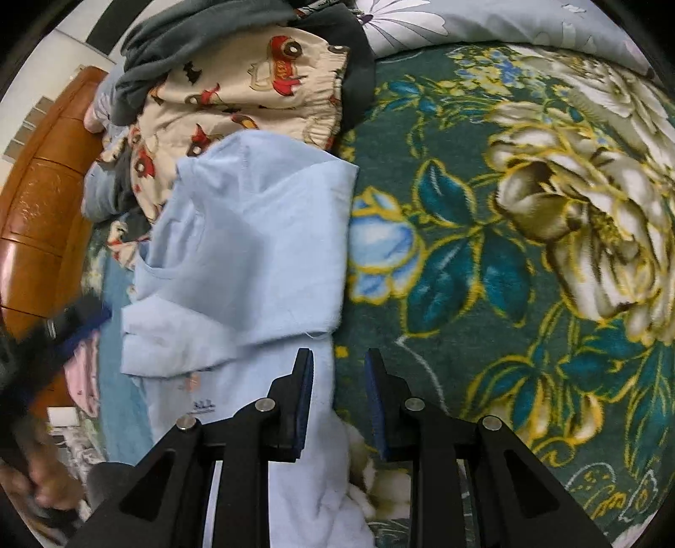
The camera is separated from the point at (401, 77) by 19.8 cm.
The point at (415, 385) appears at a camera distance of 14.4 cm.
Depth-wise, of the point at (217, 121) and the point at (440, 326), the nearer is the point at (440, 326).
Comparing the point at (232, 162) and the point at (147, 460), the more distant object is the point at (232, 162).
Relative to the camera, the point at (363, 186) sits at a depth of 19.2 cm.
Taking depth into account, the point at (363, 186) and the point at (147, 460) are 20.9 cm apart.
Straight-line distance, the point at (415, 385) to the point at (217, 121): 28.0 cm.
